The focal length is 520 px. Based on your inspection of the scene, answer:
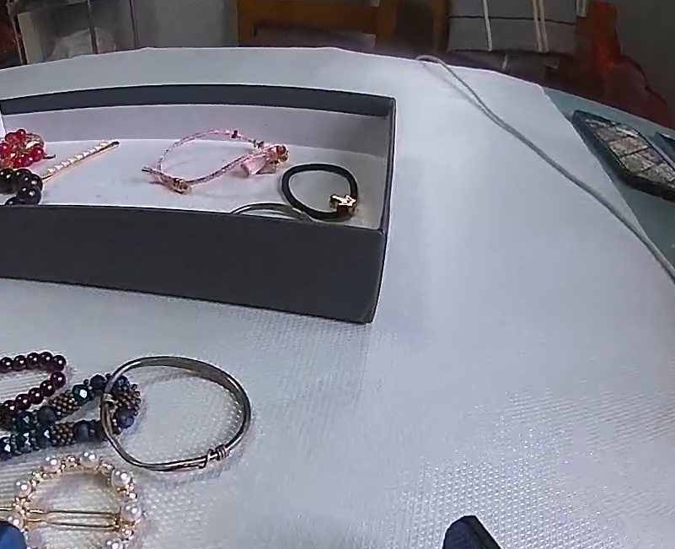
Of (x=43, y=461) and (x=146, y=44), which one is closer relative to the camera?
(x=43, y=461)

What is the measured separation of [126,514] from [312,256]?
104mm

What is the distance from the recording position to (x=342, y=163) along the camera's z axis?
0.312 metres

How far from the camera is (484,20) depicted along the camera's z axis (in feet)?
3.389

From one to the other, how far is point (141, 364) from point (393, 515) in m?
0.100

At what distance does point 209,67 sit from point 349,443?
18.89 inches

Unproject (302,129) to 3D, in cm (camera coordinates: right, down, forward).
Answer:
(-2.0, -9.3, 32.5)

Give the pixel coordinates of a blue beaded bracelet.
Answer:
(34,425)

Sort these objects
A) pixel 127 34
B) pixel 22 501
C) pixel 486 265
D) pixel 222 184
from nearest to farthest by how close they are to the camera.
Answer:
pixel 22 501 < pixel 486 265 < pixel 222 184 < pixel 127 34

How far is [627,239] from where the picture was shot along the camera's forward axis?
288 millimetres

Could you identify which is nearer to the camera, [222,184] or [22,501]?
[22,501]

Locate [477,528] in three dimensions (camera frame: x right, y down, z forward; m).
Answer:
(0.031, 0.051, 0.097)

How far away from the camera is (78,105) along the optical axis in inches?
12.82

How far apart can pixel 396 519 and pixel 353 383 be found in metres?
0.052

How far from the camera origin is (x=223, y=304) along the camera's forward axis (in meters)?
0.200

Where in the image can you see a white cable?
(573, 185)

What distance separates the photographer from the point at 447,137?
1.234 ft

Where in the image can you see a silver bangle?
(185, 411)

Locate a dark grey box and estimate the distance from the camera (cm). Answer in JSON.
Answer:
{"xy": [117, 247], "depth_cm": 18.8}

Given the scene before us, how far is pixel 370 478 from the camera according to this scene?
143mm

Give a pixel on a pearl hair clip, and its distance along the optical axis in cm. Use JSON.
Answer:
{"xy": [76, 514], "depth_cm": 11.9}

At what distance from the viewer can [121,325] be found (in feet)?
0.609
